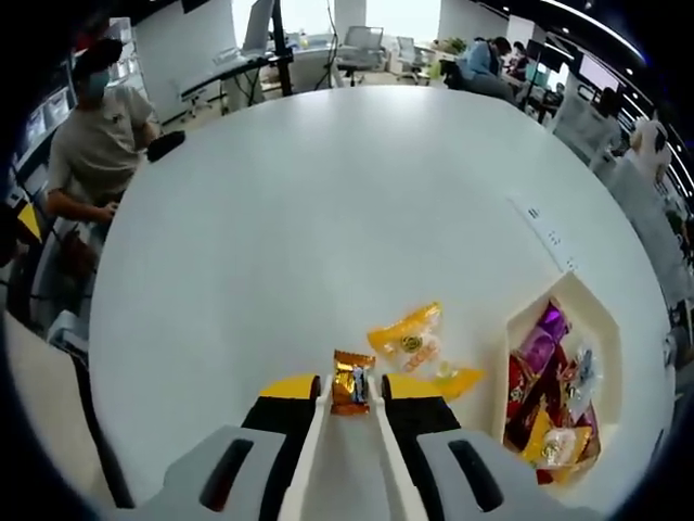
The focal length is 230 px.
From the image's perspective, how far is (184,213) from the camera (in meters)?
0.217

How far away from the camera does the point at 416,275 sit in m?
0.178

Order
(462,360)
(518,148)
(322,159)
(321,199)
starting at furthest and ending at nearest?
1. (518,148)
2. (322,159)
3. (321,199)
4. (462,360)

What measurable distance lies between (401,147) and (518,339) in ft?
0.874

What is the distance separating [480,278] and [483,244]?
0.039m

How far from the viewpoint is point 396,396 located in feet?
0.260

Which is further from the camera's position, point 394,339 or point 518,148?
point 518,148

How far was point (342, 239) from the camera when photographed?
0.195m

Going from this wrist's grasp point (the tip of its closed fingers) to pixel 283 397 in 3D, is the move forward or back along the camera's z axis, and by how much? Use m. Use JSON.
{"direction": "back", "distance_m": 0.049}

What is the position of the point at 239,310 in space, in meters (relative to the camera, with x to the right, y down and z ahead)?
(-0.087, 0.034, 0.161)

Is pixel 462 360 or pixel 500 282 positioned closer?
pixel 462 360

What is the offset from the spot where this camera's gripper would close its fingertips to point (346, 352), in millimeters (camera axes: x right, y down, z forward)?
(-15, 1, 19)

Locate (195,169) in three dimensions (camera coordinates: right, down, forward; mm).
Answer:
(-233, -147, 263)

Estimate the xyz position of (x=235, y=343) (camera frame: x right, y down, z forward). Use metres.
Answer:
(-0.085, 0.056, 0.148)

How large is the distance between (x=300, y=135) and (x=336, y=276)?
0.241m

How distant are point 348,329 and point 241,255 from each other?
113 millimetres

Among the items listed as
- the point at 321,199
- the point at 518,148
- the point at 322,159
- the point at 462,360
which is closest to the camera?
the point at 462,360

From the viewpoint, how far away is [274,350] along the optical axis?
5.79 inches

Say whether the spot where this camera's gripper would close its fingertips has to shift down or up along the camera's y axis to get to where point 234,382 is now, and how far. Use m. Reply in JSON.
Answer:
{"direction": "down", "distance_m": 0.026}

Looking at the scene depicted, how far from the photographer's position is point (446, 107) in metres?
0.387

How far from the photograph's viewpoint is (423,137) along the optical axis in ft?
0.968

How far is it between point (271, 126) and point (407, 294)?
0.346 m

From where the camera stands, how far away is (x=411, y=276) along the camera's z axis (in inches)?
6.97

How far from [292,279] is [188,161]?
1.026 ft

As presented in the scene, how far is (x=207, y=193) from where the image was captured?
0.232 metres

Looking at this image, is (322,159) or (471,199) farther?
(322,159)

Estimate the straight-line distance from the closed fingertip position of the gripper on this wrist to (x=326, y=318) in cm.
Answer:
4.7
